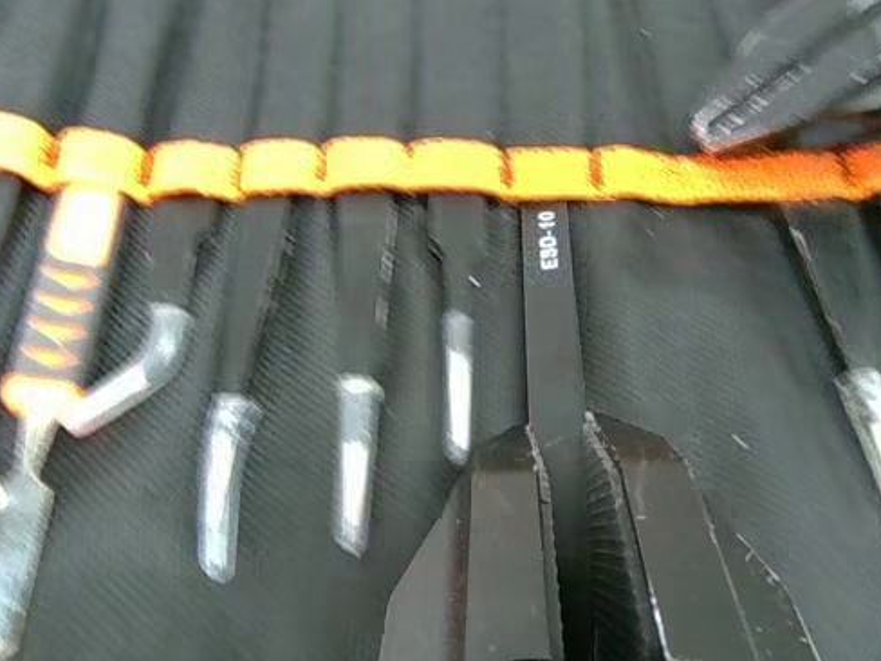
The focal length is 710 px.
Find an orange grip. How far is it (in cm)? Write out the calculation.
Pixel: (69, 288)
Edges: (30, 292), (99, 313)
Size in pixels = sqrt((99 - 30)^2 + (313 - 292)^2) = 72 px
Real size: about 1.2 cm
Depth = focal length * real size / size in pixels = 710 * 1.2 / 72 = 11.8 cm
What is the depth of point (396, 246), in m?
0.125
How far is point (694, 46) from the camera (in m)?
0.148
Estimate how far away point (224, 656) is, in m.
0.095
